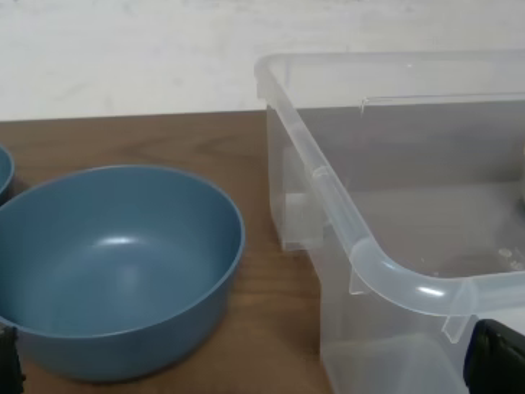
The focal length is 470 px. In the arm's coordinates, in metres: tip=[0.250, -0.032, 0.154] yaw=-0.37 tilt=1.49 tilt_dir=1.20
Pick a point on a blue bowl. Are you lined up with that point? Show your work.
Blue bowl: pixel (104, 261)
Spot straight below the gripper: below the image
Gap right in the image ≈ -0.090 m
Gap up in the image ≈ 0.203 m
Image right, in the arm's axes = (cos(yaw), sin(yaw)) = (cos(-0.37), sin(-0.37)) = (0.932, -0.362)
Image up, in the arm's axes = (-sin(yaw), cos(yaw)) = (0.362, 0.932)
Move = gap right × image right + gap up × image up = -0.090 × (0.932, -0.362) + 0.203 × (0.362, 0.932) = (-0.010, 0.222) m
Goal = tip + move = (0.250, -0.032) + (-0.010, 0.222) = (0.240, 0.190) m
Length of the move = √((-0.010)² + 0.222²) = 0.222 m
Lined up (within 0.02 m)? 0.222 ≥ 0.02, so no
